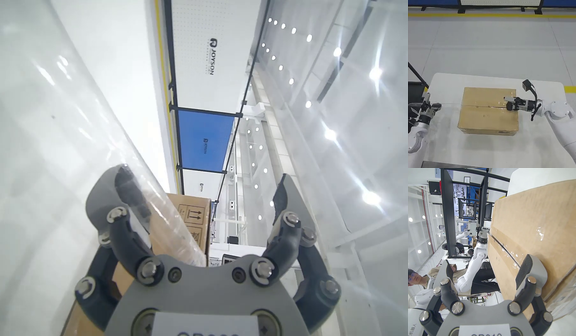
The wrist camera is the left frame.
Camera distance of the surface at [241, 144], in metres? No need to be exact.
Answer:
About 7.78 m from the camera.
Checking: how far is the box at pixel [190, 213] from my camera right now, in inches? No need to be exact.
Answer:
That's 11 in.
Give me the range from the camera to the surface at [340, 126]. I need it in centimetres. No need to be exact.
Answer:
About 436 cm.
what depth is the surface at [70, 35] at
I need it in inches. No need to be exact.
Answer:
Estimated at 5 in.
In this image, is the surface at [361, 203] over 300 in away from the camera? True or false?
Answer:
False.
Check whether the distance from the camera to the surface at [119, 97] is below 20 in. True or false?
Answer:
True.
